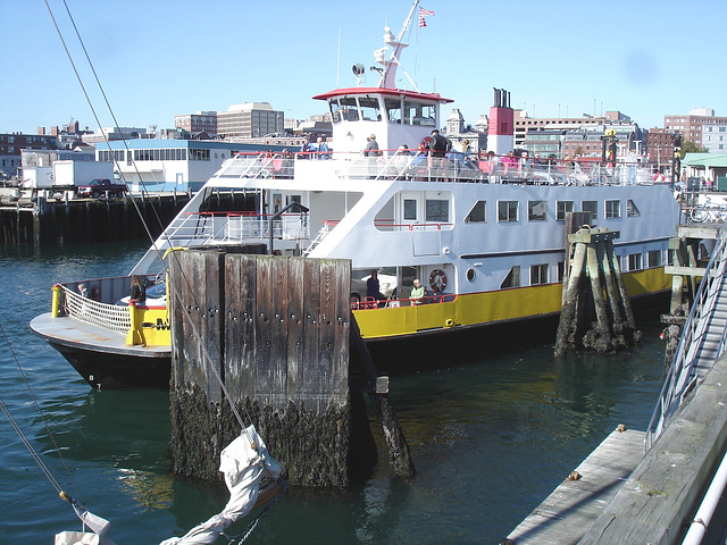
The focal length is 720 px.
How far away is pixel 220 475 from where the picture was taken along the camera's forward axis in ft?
34.7

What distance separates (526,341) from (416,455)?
7787mm

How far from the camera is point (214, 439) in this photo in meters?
10.6

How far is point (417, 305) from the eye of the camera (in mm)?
15922

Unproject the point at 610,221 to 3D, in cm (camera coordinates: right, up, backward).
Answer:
(746, 153, -2167)

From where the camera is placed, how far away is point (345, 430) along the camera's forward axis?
10125 mm

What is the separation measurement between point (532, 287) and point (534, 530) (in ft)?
41.0

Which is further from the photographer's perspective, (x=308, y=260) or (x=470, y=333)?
(x=470, y=333)

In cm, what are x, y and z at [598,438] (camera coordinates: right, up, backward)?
(422, -299, -1291)

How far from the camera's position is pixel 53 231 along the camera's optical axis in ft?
152

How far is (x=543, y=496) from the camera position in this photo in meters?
10.6

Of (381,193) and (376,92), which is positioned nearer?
(381,193)

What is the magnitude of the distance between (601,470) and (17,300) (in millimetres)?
24570

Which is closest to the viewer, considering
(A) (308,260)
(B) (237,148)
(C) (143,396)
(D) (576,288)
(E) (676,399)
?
(E) (676,399)

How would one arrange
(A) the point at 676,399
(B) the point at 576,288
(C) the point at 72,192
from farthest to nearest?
(C) the point at 72,192 → (B) the point at 576,288 → (A) the point at 676,399

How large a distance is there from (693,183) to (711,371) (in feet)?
170

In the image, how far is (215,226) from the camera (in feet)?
59.6

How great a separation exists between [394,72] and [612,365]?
10082 mm

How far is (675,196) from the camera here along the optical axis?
26859 millimetres

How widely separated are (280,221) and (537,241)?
22.4 ft

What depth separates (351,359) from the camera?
34.8ft

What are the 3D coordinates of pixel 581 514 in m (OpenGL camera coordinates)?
(2.09, -2.33, -6.91)

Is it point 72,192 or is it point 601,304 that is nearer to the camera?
point 601,304
